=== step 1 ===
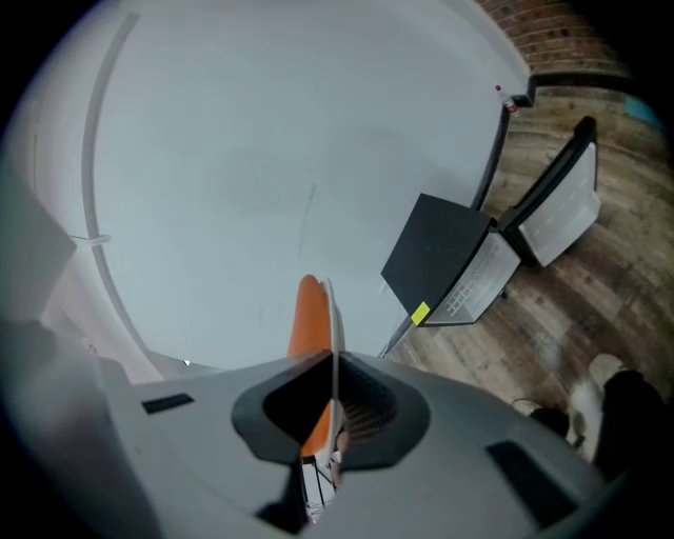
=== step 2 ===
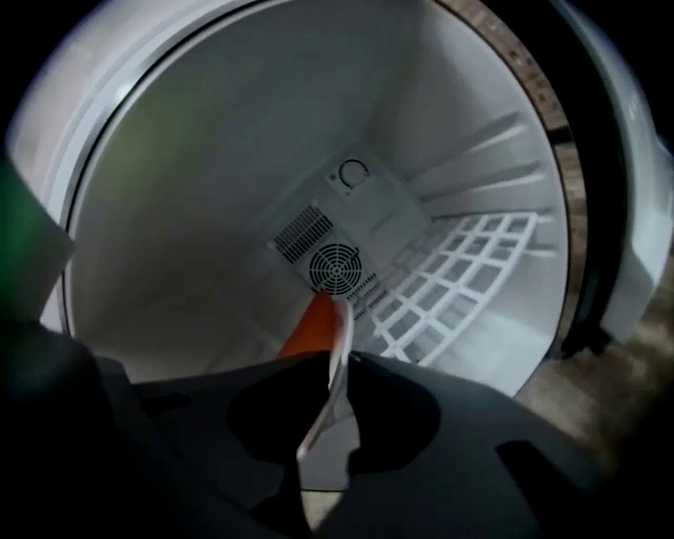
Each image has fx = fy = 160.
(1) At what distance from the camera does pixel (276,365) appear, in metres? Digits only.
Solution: 0.070
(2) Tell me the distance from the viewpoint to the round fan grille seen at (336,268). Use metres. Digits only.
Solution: 0.238
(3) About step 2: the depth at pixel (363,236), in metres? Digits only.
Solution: 0.239
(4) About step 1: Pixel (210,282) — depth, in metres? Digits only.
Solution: 0.636
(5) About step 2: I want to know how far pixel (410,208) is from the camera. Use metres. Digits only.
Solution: 0.237
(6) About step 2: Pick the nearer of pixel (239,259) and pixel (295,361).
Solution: pixel (295,361)
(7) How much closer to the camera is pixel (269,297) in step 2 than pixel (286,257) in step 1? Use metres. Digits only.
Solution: 0.413
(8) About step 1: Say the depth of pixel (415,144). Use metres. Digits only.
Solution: 0.495
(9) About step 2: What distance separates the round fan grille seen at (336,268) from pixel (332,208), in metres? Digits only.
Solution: 0.090
